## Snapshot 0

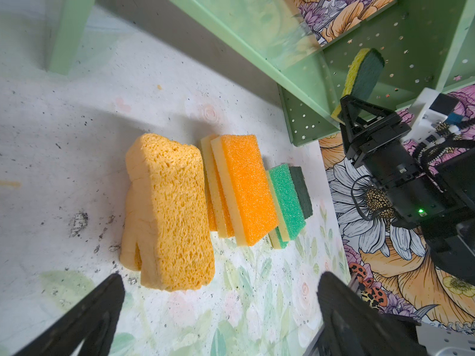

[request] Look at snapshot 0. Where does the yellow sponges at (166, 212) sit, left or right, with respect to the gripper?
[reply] left
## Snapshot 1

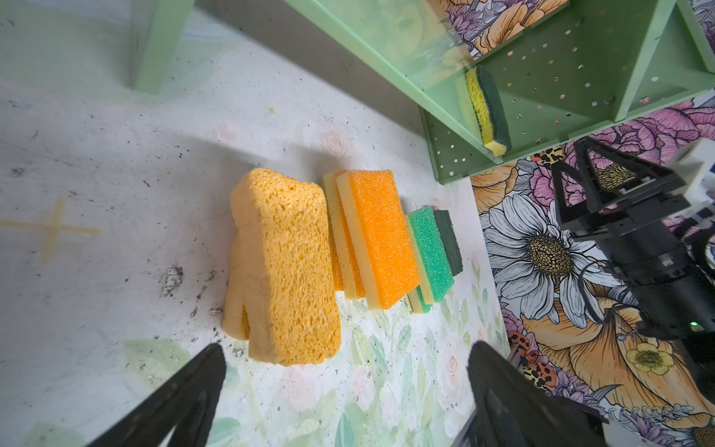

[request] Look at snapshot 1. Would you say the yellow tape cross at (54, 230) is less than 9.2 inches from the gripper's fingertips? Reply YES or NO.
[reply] YES
